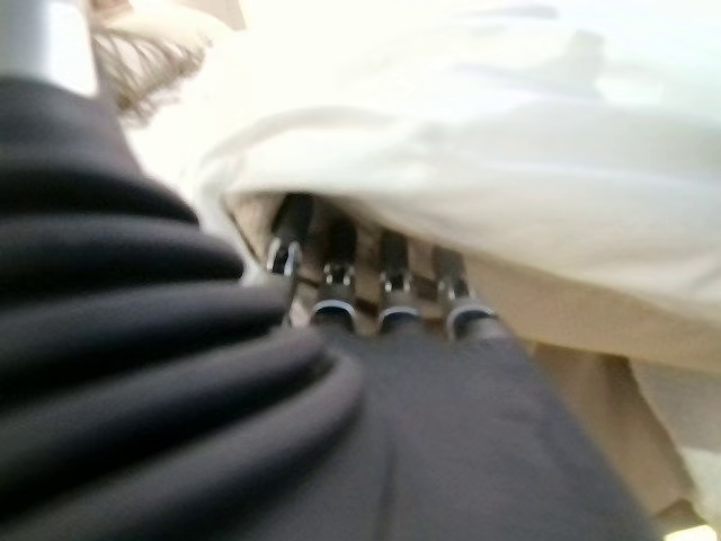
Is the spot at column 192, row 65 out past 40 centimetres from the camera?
Yes

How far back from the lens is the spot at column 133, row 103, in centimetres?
68.8 centimetres

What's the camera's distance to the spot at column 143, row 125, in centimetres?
60.6 centimetres

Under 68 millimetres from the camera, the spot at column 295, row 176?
No

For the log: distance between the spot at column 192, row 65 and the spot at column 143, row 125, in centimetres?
32.6 centimetres

